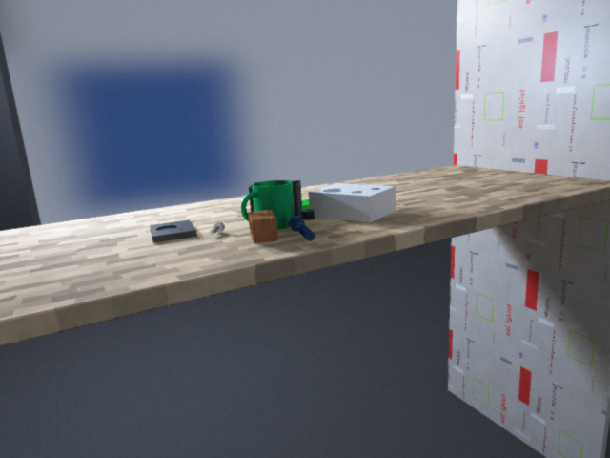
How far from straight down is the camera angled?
75°
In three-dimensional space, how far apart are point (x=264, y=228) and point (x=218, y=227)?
114 mm
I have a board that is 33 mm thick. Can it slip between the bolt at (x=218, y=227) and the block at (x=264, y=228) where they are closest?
yes
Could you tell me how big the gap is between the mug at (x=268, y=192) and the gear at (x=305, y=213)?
23 mm
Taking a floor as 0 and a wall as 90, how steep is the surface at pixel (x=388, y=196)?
89°
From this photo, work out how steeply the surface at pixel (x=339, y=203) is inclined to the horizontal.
90°
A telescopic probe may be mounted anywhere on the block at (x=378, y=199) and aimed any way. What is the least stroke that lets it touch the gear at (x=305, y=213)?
8 mm
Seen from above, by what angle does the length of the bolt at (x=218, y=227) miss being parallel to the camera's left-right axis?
76°
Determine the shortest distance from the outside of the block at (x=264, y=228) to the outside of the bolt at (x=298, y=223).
27 mm
